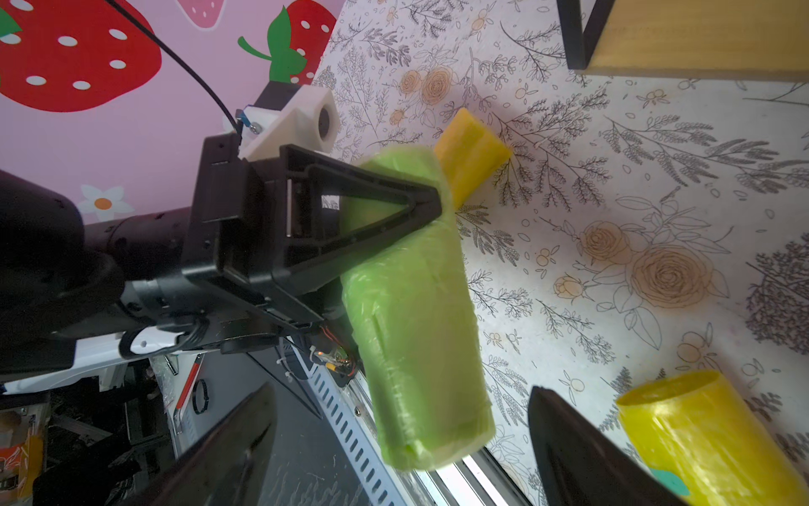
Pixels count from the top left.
- Are the parallel jaws to the left of the yellow plastic roll seen at <470, 152>? True or false?
- True
- how far and which way, in camera directions (left/right, up/down, forward/back), is the green roll seen at <405, 294> from the yellow plastic roll seen at <470, 152>? I need it in cm.
- 5.6 cm to the left, 9.2 cm down, 11.1 cm back
